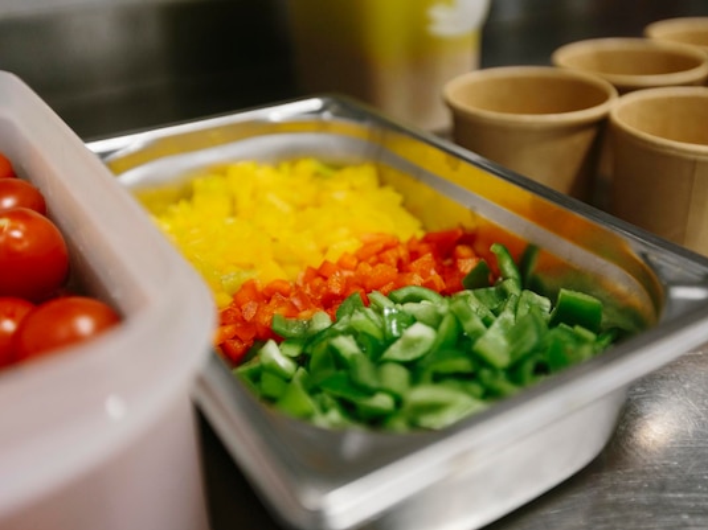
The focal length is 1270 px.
How far does the camera sit from the kraft paper cup at x=706, y=165? Use centimeters. Answer: 62.2 centimetres
How far does the camera sit from the red tomato at x=61, y=324? Use centimeters. Answer: 44.5 centimetres
How far does the camera sit from the spot at x=674, y=439? Use centimeters. Answer: 55.0 centimetres
How far does the camera sit from the spot at x=286, y=157? Use centimeters. Answer: 73.2 centimetres
How far does the camera sit from the spot at x=312, y=455? Use centimeters. Answer: 45.1 centimetres
How far does the camera sit from the spot at x=238, y=438? Use centimeters. Answer: 46.6 centimetres
